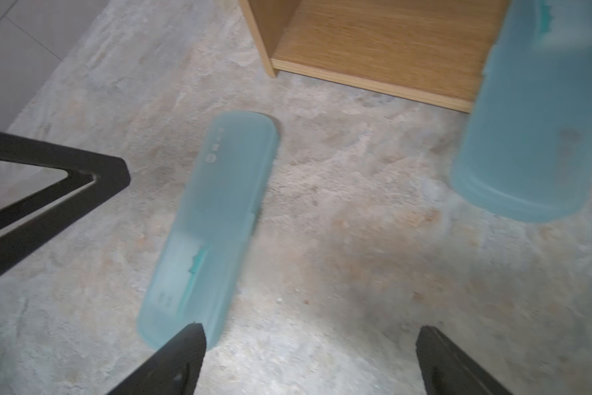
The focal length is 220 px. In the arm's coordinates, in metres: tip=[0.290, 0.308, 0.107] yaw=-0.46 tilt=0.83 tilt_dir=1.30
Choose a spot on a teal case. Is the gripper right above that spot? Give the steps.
Teal case: pixel (189, 292)
Going straight down, the gripper lands at: (336, 311)
Error right in the picture ≈ -0.138 m
Error up in the picture ≈ 0.012 m
Picture right, in the arm's axes = (cos(yaw), sin(yaw)) = (cos(-0.46), sin(-0.46)) = (0.896, -0.444)
Picture up, in the arm's axes = (-sin(yaw), cos(yaw)) = (0.444, 0.896)
Move = error right * picture right + error up * picture up = -0.138 * (0.896, -0.444) + 0.012 * (0.444, 0.896) = (-0.118, 0.072) m
Target = tip + move = (0.290, 0.308) + (-0.118, 0.072) = (0.172, 0.380) m
Length of the move = sqrt((-0.118)^2 + 0.072^2) = 0.138 m
Lined up (within 0.02 m)? 0.138 >= 0.02, so no
